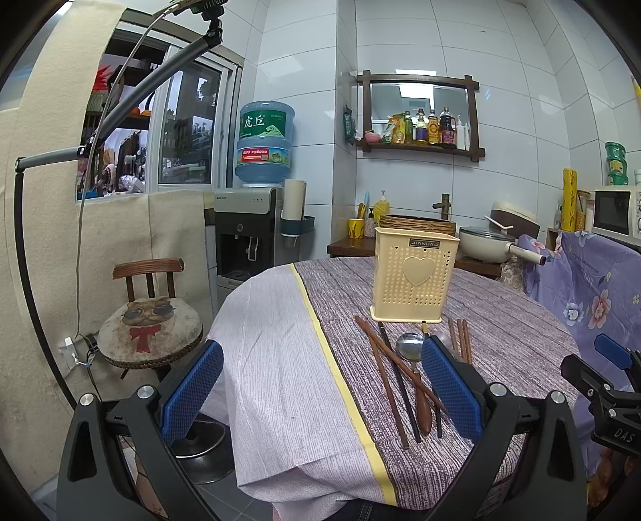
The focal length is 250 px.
Operator: How far does point (368,398) lie from the point of view of this shot?
Options: 23.7 cm | 51.8 cm | 10.9 cm
Robot: 23.7 cm
Operator: Point (430,413) and point (368,398): distance?
Options: 63.5 cm | 30.5 cm | 7.0 cm | 14.6 cm
Robot: 7.0 cm
Operator: What is the depth value of point (350,198)?
Options: 69.6 cm | 137.5 cm
Robot: 137.5 cm
Operator: Point (430,413) closer than point (319,239)?
Options: Yes | No
Robot: Yes
Operator: the camera and point (254,257) more than 80 cm apart?
Options: No | Yes
Robot: Yes
